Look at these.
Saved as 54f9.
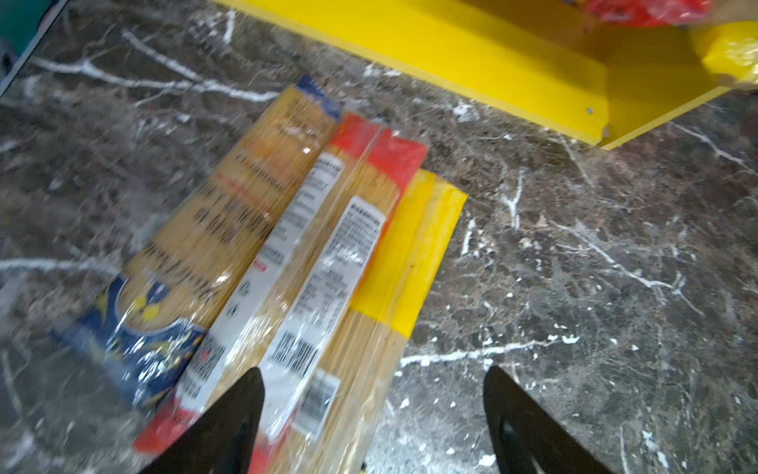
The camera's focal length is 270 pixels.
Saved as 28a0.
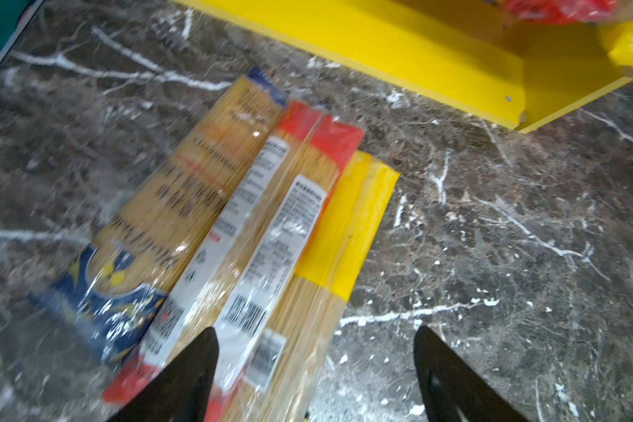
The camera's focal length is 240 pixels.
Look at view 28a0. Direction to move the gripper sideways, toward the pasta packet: left.
